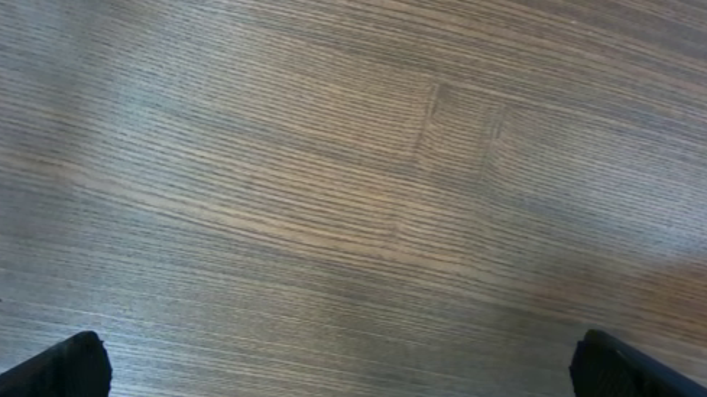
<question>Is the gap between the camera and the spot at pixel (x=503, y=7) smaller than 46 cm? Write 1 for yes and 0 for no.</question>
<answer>1</answer>
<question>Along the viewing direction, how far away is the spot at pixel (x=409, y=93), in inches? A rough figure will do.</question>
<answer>Estimated at 9 in.</answer>
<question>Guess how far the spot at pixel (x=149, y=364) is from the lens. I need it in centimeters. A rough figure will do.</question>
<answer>It's roughly 24 cm from the lens.</answer>
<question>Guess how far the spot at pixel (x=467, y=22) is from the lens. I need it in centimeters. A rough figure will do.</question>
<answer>23 cm.</answer>
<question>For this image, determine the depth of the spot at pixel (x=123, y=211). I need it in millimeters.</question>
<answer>Roughly 225 mm from the viewpoint.</answer>
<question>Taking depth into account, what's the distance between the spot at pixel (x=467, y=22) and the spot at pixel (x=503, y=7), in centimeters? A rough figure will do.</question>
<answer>Around 2 cm.</answer>
